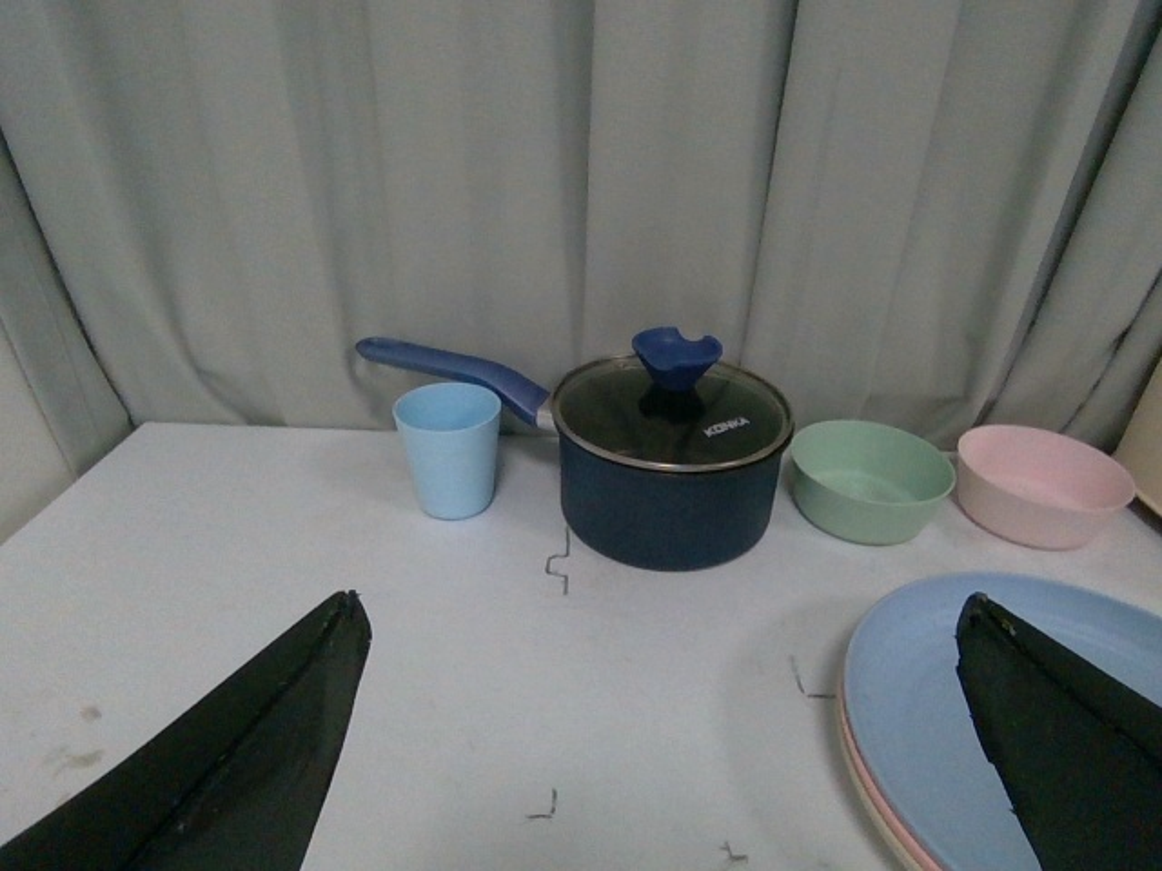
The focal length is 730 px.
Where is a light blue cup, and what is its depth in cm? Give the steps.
Pixel: (442, 470)
Opposite edges: (447, 383), (447, 518)
Size in pixels = 518 − 383 = 135 px
Physical size ≈ 10.3 cm
Depth = focal length × physical size ÷ size in pixels = 730 × 10.3 ÷ 135 = 55.7 cm
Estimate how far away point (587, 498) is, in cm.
49.9
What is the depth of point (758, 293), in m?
0.551
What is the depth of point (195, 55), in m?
0.463
